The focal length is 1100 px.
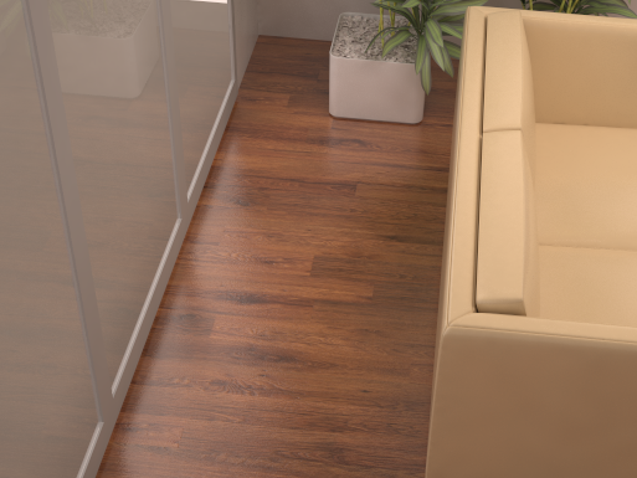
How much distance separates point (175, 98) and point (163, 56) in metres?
0.22

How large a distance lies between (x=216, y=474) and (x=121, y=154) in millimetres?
1014

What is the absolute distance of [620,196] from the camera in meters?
3.79

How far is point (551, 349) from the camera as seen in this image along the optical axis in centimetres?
272

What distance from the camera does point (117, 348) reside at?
11.4ft

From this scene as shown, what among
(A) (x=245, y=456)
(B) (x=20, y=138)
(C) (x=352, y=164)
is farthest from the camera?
(C) (x=352, y=164)

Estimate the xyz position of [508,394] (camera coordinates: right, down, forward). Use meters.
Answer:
(0.50, 0.41, 2.84)

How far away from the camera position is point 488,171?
10.5 ft

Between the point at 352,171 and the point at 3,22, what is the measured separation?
7.82ft

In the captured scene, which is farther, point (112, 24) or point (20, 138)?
point (112, 24)

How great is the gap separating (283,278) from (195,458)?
2.92 feet

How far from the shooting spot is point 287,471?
3377 mm

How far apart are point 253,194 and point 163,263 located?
0.67 m

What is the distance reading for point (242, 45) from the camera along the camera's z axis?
16.8 feet

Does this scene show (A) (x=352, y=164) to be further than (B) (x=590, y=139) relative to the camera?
Yes

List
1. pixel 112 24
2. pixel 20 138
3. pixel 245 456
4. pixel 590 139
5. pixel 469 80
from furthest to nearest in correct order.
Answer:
pixel 590 139 > pixel 469 80 > pixel 245 456 > pixel 112 24 > pixel 20 138

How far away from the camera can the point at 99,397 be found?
3306 mm

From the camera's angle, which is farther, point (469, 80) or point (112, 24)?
point (469, 80)

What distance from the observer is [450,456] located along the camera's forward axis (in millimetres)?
3017

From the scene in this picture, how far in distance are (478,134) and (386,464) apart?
42.1 inches

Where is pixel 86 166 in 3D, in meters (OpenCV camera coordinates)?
(-0.63, -0.19, 3.02)

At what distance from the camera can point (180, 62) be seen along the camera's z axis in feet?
13.0

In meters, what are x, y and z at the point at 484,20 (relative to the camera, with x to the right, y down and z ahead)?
(0.61, -0.80, 4.00)
